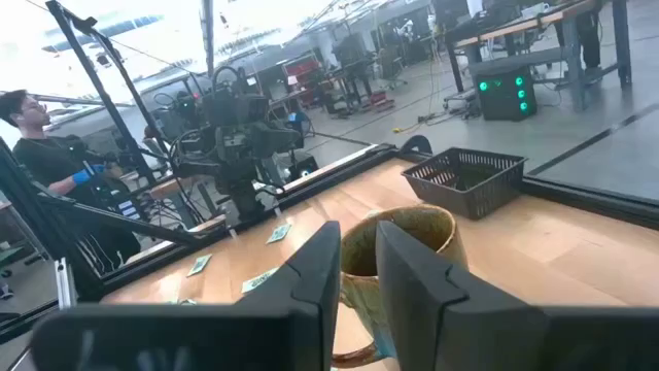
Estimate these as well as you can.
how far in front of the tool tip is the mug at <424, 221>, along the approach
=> Approx. 6.5in.
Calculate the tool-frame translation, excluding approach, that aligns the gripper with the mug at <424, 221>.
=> The gripper should go 2.9in to the right and 3.1in down.
